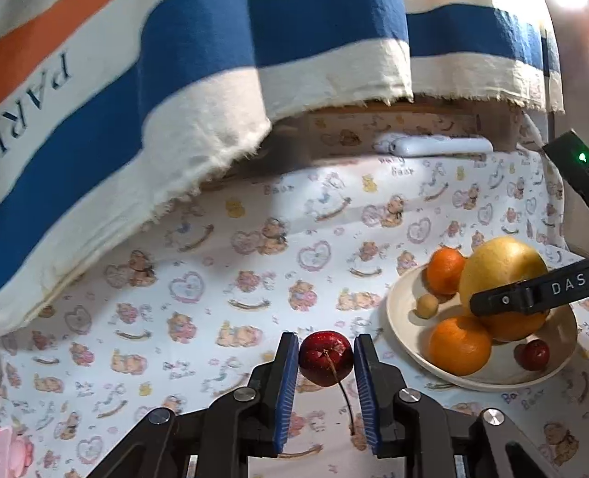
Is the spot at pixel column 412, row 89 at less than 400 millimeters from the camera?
Yes.

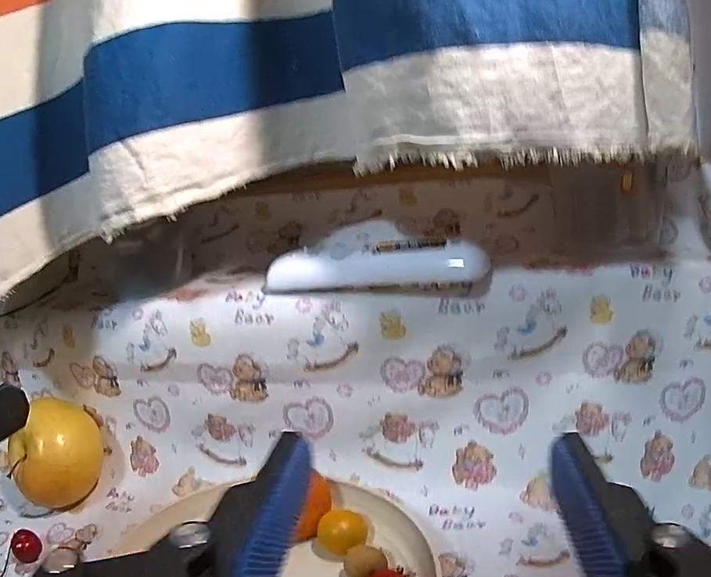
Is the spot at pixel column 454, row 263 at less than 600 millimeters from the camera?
Yes.

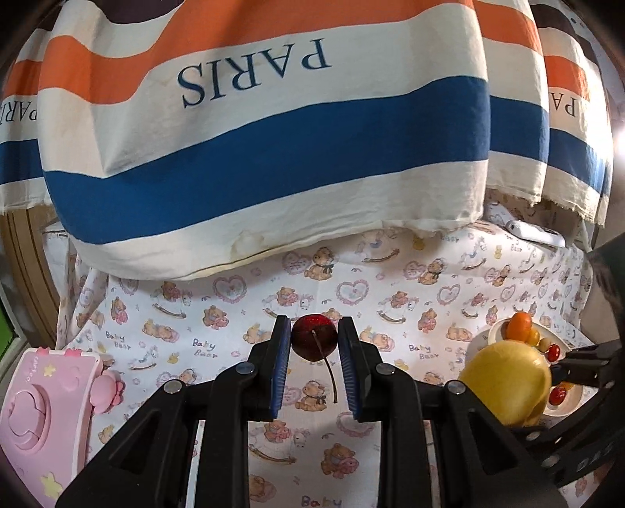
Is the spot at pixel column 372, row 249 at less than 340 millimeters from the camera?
Yes.

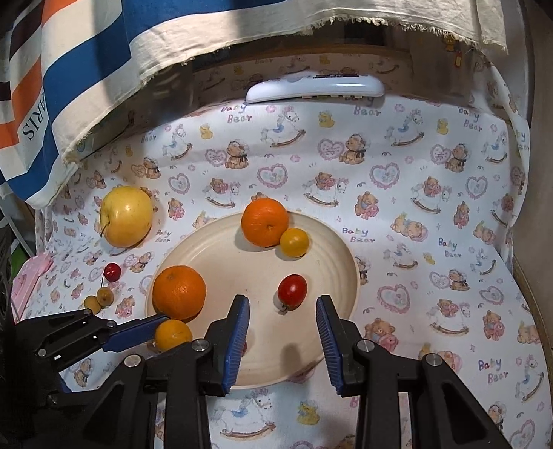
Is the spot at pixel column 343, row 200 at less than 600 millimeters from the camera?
Yes.

